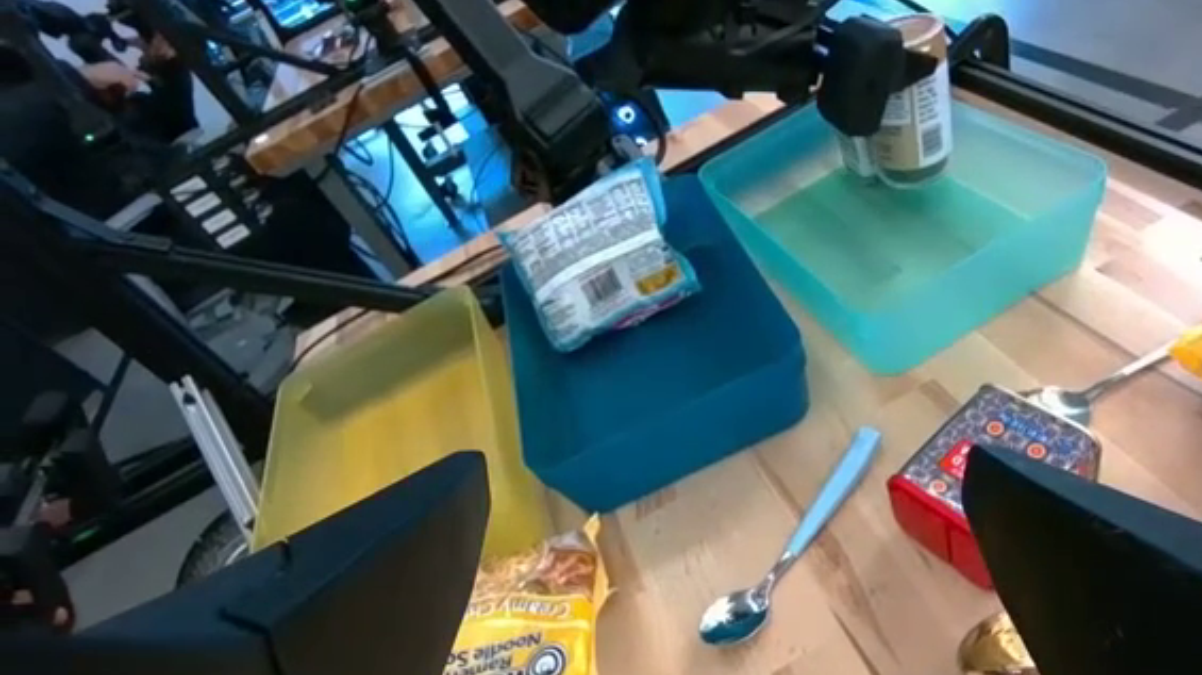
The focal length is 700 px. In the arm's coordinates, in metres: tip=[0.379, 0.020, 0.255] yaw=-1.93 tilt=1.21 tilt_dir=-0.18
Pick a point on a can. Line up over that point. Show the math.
Can: pixel (907, 107)
Going straight down, the gripper lands: below the image
Offset right in the image ≈ 0.087 m
Offset up in the image ≈ 0.402 m
Image right, in the arm's axes = (cos(yaw), sin(yaw)) = (cos(-1.93), sin(-1.93)) = (-0.352, -0.936)
Image up, in the arm's axes = (-sin(yaw), cos(yaw)) = (0.936, -0.352)
Move = offset right · image right + offset up · image up = 0.087 · (-0.352, -0.936) + 0.402 · (0.936, -0.352) = (0.346, -0.223) m
New position = tip + move = (0.379, 0.020) + (0.346, -0.223) = (0.725, -0.203) m
Length of the move = √(0.346² + (-0.223)²) = 0.412 m
Lined up already (within 0.02 m)? 0.412 ≥ 0.02, so no
